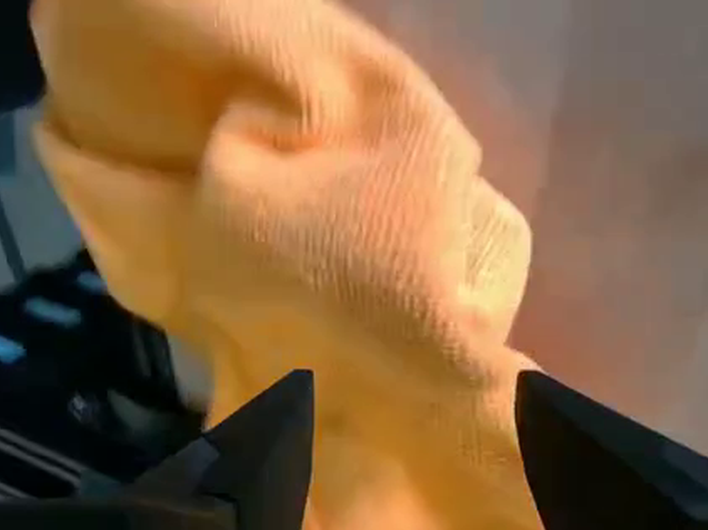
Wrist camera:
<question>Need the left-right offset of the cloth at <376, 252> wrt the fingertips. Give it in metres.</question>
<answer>It's 0.011m to the left.</answer>
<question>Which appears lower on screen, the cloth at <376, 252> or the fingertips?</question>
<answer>In the shot, the fingertips appear lower than the cloth at <376, 252>.</answer>
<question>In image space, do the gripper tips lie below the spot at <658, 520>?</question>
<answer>No.</answer>
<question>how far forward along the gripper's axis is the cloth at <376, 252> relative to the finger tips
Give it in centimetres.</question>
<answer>I'd say 1.5cm.</answer>
